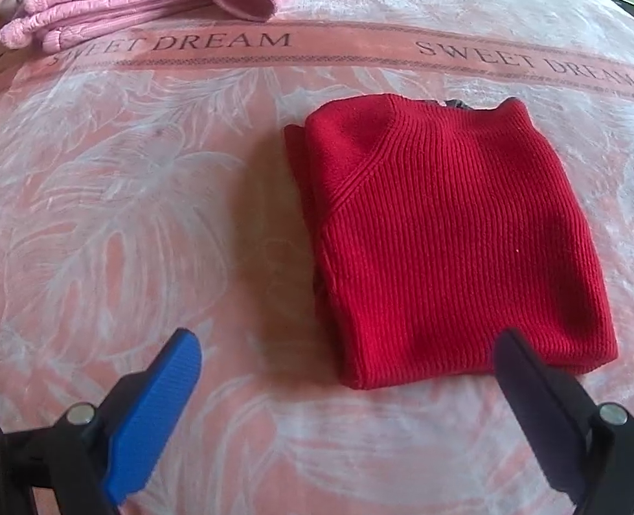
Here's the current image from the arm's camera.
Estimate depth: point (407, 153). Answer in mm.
288 millimetres.
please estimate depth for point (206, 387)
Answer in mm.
Its depth is about 242 millimetres.
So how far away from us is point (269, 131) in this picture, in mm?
The depth is 375 millimetres.
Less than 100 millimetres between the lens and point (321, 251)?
Nope.
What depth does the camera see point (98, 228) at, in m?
Approximately 0.312 metres.
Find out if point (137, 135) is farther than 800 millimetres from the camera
Nope.
